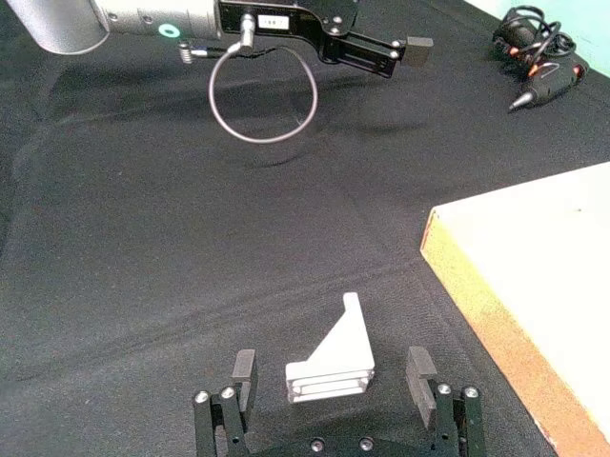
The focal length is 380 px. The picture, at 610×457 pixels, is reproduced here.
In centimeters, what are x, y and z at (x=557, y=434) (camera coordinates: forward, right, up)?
(16.7, 11.3, -9.2)

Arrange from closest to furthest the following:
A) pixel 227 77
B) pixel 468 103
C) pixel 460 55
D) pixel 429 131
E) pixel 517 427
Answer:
pixel 517 427 < pixel 429 131 < pixel 468 103 < pixel 227 77 < pixel 460 55

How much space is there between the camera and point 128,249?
257 millimetres

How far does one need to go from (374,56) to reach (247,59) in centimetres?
23.6

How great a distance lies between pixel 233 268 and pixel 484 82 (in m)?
0.345

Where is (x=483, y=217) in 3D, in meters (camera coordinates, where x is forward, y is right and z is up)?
(0.238, 0.114, 0.008)

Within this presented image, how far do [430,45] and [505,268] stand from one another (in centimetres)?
15.6

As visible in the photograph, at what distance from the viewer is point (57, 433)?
0.593 feet

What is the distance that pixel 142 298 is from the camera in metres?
0.232

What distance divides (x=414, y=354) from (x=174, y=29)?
25.4 cm

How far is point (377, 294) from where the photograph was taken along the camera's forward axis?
23.0cm

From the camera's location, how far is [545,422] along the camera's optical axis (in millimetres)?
172

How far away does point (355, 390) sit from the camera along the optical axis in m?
0.187

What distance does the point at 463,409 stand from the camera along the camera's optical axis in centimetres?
12.6

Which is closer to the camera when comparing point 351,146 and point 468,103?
point 351,146

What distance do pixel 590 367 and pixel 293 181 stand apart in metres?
0.221

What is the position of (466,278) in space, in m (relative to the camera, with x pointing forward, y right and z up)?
(0.205, 0.089, -0.027)

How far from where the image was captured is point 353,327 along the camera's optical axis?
17.6 cm

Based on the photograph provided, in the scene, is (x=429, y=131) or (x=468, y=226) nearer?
(x=468, y=226)

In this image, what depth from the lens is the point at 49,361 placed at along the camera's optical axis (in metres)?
0.205

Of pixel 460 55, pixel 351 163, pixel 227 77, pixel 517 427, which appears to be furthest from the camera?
pixel 460 55

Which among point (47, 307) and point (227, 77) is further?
point (227, 77)
